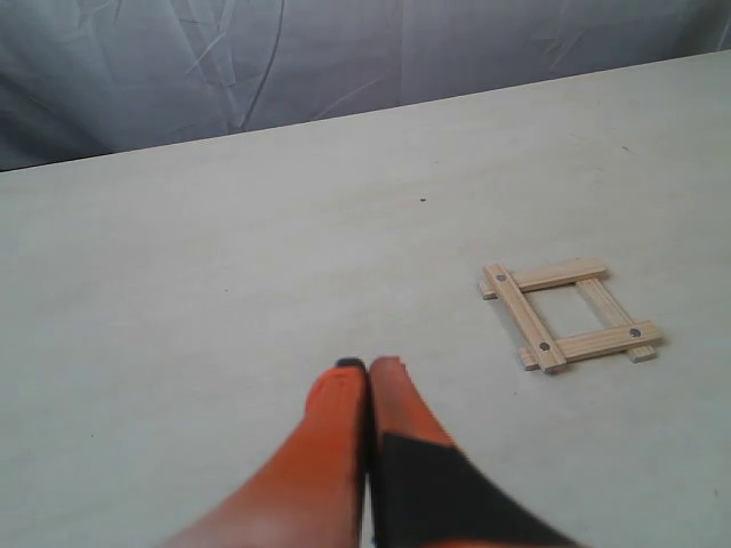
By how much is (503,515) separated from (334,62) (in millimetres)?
820

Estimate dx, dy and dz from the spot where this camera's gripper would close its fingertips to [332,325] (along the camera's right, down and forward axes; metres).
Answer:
(-0.027, 0.033, 0.348)

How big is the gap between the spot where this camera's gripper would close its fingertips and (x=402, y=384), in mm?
21

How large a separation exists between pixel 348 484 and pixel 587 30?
100.3 centimetres

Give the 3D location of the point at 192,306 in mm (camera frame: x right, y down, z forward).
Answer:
(-147, 50, 484)

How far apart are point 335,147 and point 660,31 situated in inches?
26.27

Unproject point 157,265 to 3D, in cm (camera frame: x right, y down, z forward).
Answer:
(-19.1, 1.5, 52.3)

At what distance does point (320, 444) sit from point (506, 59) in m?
0.93

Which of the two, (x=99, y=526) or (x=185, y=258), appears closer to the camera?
(x=99, y=526)

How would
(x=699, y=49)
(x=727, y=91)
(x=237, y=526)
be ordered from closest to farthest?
1. (x=237, y=526)
2. (x=727, y=91)
3. (x=699, y=49)

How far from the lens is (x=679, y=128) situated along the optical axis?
70.5 cm

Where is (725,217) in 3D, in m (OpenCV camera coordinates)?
(0.364, -0.031, 0.570)

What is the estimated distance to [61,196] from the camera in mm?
599

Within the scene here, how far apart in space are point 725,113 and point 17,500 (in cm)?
85.3

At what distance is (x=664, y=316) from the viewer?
47.3 cm

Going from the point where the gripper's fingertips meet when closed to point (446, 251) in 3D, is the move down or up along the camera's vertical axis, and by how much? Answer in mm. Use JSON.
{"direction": "up", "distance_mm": 29}

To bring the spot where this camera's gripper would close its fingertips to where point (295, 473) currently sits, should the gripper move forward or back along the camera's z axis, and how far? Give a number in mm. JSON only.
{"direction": "back", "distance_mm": 46}

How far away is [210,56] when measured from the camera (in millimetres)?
758

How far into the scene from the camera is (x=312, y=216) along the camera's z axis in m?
0.58

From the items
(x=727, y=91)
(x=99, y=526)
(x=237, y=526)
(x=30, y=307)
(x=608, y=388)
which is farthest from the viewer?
(x=727, y=91)

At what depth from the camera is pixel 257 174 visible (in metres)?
0.64

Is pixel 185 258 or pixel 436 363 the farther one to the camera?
pixel 185 258

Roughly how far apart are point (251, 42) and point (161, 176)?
0.25 meters

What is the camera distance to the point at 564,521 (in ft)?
1.16

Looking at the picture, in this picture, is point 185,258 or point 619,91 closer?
point 185,258

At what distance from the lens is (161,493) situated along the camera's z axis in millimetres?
365

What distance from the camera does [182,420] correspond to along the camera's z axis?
404 millimetres
